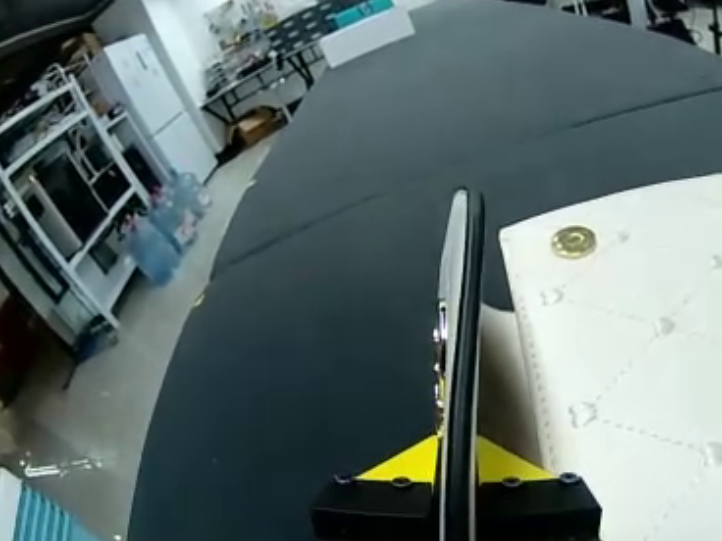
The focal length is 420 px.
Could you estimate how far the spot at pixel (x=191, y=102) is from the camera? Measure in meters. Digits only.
4.59
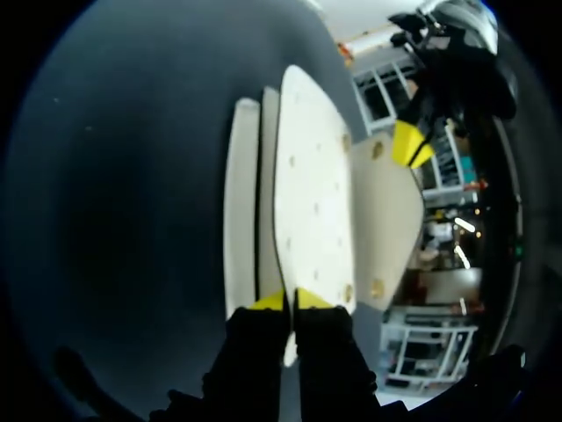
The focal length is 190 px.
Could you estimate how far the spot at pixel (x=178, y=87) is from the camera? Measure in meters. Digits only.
0.10
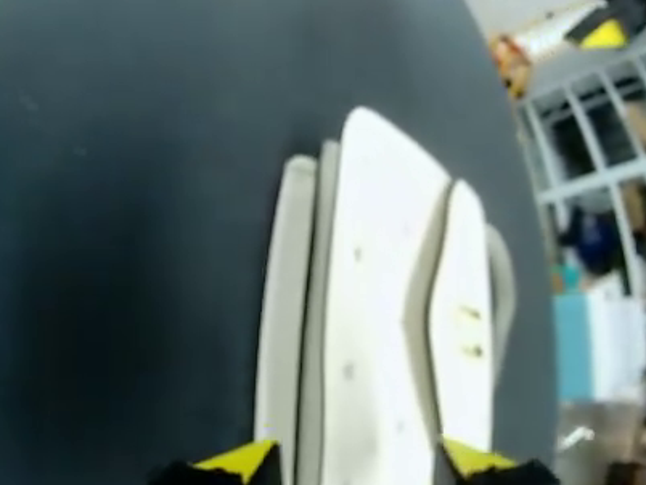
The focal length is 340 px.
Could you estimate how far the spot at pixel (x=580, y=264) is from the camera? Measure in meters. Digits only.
2.36
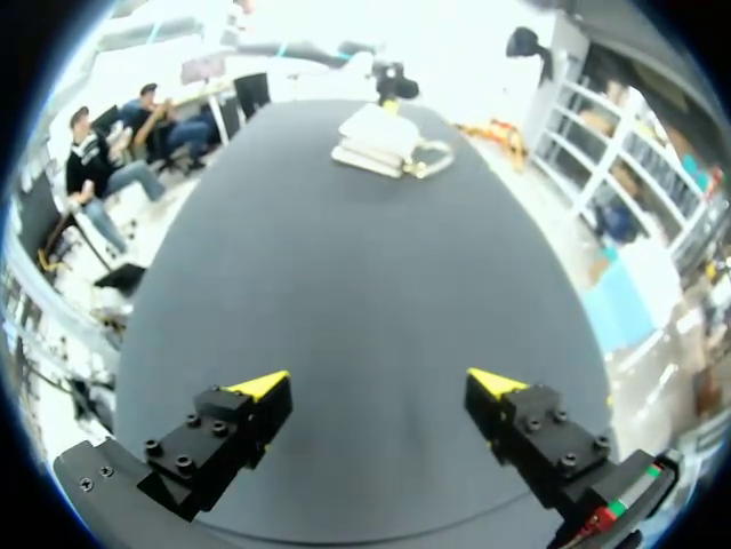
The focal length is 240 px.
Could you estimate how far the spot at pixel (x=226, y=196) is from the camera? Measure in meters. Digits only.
0.34
